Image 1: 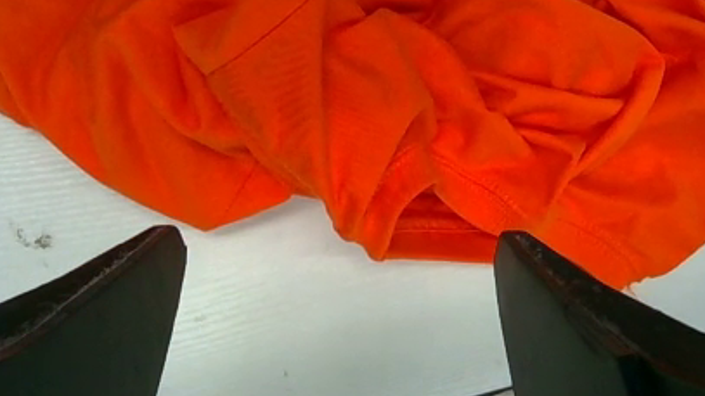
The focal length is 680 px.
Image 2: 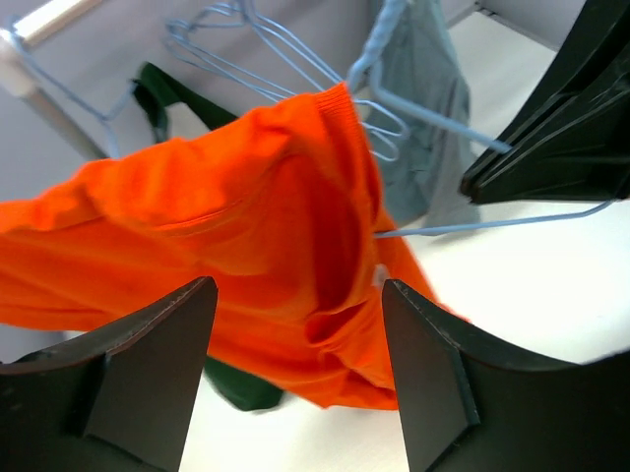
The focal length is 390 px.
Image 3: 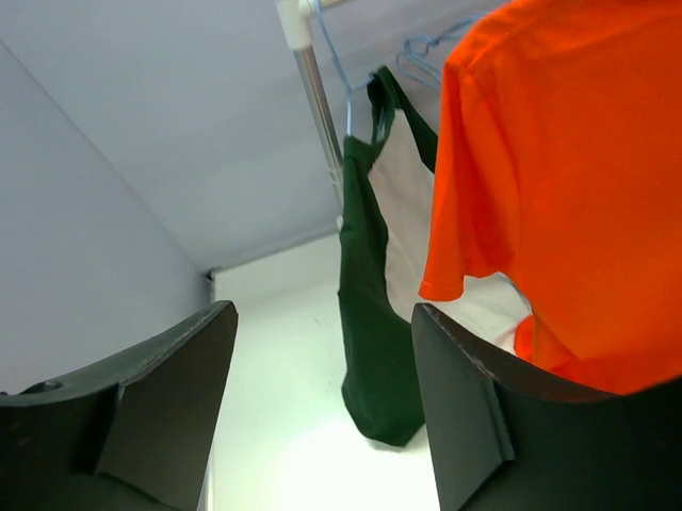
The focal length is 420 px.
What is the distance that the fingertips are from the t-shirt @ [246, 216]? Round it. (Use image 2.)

4 cm

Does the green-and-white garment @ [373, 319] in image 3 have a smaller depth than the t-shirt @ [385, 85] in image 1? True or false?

false

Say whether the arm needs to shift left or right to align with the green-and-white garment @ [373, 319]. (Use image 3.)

right

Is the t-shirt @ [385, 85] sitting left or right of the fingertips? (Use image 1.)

right

